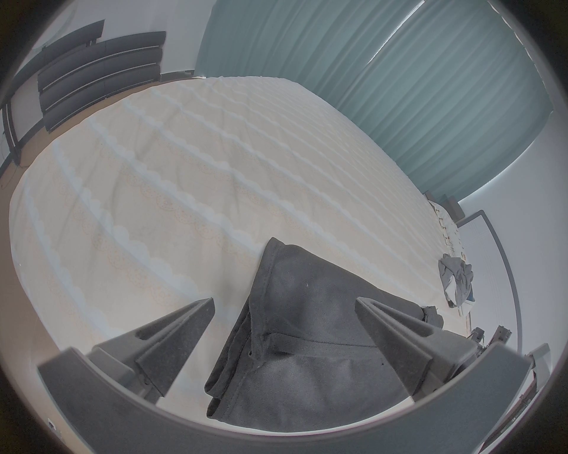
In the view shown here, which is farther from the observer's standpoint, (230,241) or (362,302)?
(230,241)

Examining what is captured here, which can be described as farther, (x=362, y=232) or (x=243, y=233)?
(x=362, y=232)

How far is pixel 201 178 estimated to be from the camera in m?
0.182

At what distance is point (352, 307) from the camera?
0.569ft

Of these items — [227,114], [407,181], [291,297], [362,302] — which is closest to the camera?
[362,302]

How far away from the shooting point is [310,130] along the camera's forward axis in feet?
1.354

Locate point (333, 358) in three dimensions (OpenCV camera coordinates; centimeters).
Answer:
(5.8, 14.9, 13.7)

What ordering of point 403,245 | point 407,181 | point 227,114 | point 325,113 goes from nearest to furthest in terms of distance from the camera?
1. point 227,114
2. point 403,245
3. point 325,113
4. point 407,181

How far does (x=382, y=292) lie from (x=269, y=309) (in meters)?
0.201

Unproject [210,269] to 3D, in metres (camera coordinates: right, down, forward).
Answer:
(-0.071, 0.042, 0.140)

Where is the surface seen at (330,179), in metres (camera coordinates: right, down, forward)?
(0.103, -0.102, 0.318)

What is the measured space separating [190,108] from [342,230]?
1.222ft

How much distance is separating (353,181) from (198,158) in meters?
0.357

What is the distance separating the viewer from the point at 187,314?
66mm

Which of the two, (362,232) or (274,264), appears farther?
(362,232)

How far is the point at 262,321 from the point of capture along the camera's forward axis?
4.86 inches

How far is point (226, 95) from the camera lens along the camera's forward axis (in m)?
0.311

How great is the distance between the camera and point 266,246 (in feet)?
0.548

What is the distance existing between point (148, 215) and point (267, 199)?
0.484 feet

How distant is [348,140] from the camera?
0.560m

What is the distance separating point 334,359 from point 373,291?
11.7cm

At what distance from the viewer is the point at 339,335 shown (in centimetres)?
14.8

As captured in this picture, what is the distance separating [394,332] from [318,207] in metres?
0.221
